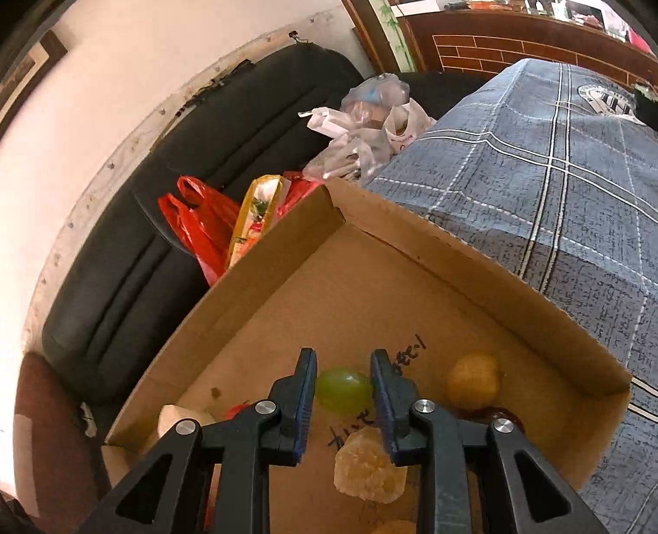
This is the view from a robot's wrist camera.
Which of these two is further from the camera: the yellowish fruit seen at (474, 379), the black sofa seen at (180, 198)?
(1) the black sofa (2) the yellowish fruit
1

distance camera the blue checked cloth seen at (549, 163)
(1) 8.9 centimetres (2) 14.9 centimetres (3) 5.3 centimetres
2

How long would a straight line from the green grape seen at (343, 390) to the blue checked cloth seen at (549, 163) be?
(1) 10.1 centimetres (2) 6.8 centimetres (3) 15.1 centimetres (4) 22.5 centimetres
4

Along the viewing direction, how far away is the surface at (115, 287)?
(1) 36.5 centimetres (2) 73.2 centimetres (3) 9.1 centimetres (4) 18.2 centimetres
2

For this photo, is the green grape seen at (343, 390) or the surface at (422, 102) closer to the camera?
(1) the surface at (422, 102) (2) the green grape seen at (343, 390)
2

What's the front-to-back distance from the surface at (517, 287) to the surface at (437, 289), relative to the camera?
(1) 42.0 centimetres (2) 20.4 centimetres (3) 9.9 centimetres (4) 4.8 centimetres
4

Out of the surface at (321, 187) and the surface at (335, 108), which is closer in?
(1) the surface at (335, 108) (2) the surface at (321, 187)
2

